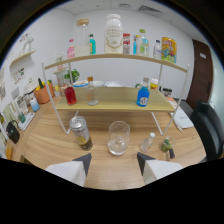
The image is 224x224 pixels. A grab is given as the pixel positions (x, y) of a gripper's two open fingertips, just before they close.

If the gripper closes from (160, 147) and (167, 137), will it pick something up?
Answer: No

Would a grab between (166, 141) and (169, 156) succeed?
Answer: No

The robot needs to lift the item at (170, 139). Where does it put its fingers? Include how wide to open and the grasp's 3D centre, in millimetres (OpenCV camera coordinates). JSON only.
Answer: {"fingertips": [[160, 150], [174, 147]], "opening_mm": 82, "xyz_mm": [241, 155, 292]}

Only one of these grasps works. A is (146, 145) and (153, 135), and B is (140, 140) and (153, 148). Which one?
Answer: A

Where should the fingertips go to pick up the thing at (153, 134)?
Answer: [[143, 137], [155, 143]]

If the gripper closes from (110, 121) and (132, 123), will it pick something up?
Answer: No

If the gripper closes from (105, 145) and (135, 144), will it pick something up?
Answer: No

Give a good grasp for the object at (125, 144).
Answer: [[105, 133], [132, 135]]

